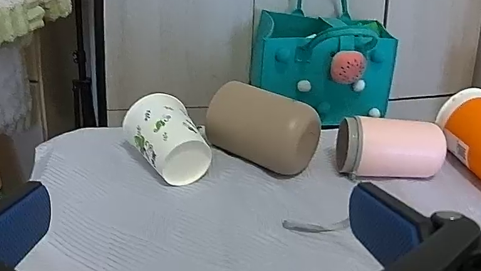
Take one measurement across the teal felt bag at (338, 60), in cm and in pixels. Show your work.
Physical span ≈ 30.3 cm
Opposite edges: (281, 12), (387, 102)
Span in pixels = sqrt((387 - 281)^2 + (102 - 12)^2) = 139 px
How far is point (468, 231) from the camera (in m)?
0.080
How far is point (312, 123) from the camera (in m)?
0.451
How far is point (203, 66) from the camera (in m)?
1.083
